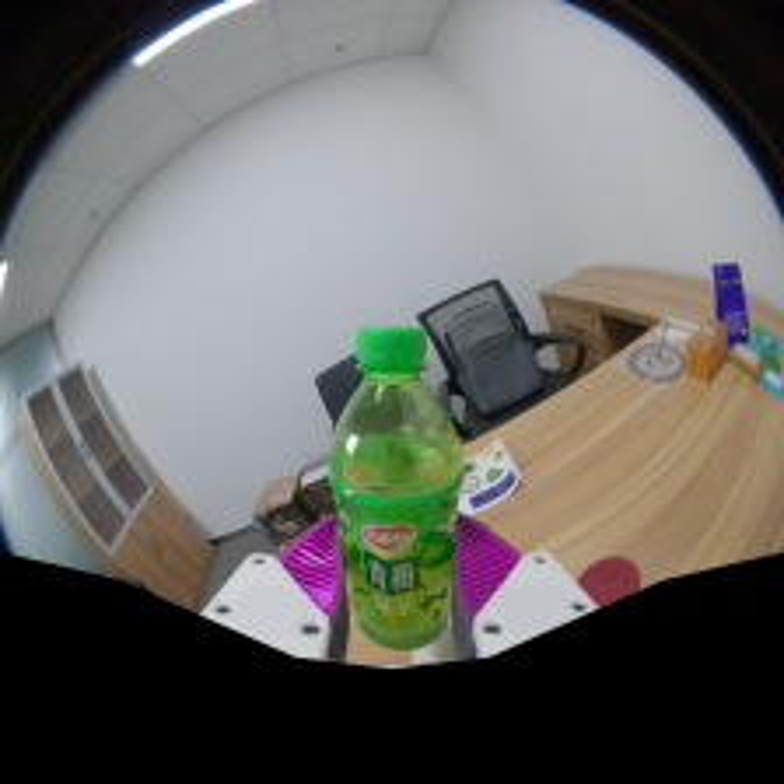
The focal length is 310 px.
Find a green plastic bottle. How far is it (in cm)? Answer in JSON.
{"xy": [397, 498], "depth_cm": 9.0}
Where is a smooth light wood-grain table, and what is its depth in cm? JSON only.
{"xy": [631, 439], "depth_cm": 38.5}
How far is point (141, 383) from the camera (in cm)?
150.4
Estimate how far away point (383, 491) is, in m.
0.09
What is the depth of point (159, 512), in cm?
157.7
